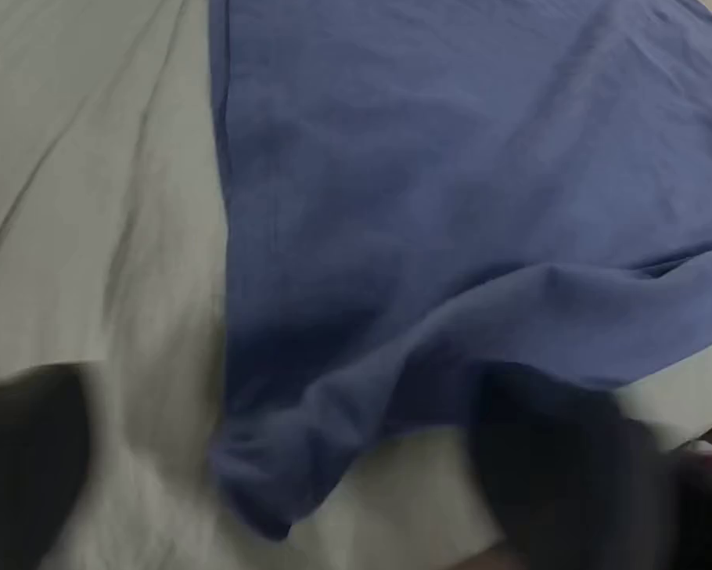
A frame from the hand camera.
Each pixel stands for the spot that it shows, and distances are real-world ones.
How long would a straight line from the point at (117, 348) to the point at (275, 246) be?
Going straight from the point at (117, 348) to the point at (275, 246) covers 6.2 centimetres.

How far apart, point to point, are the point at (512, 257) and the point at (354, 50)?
Measured point to point, the point at (512, 257) and the point at (354, 50) are 12.6 centimetres apart.

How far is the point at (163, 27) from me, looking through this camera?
In camera coordinates, the point at (163, 27) has a depth of 18.0 centimetres.

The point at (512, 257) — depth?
Measured from the camera, the point at (512, 257) is 17.2 centimetres away.

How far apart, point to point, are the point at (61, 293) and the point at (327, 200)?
Between the point at (61, 293) and the point at (327, 200), the distance is 10.0 centimetres.

